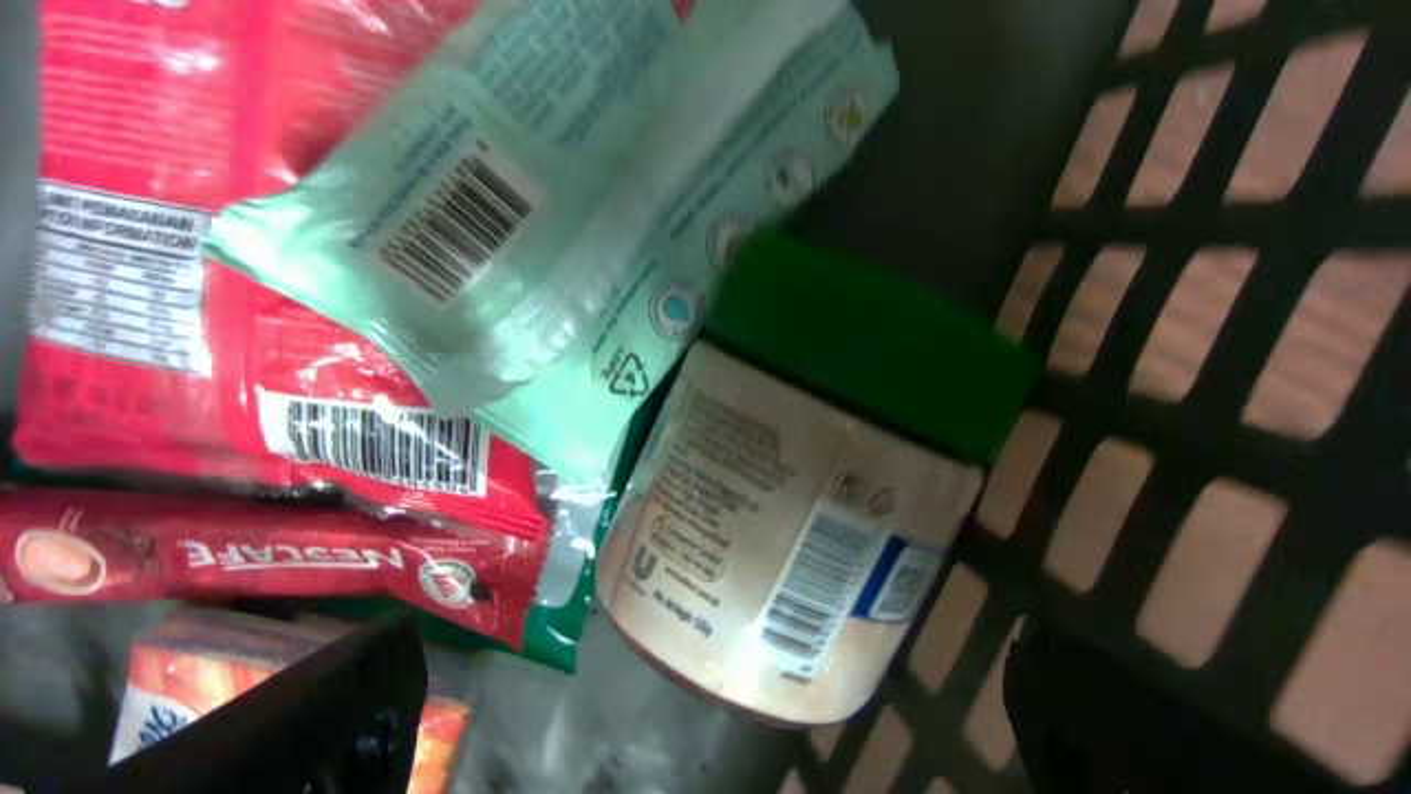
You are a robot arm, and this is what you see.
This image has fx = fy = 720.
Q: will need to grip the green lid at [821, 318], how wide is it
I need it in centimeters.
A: Probably around 2.6 cm.
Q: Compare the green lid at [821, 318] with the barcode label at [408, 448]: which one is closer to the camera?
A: The green lid is nearer.
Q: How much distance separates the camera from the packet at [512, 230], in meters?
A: 0.134 m, roughly.
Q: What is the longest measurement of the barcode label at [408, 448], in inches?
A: Roughly 1.8 in.
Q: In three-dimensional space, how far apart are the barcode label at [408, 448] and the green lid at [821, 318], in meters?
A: Looks like 0.090 m.
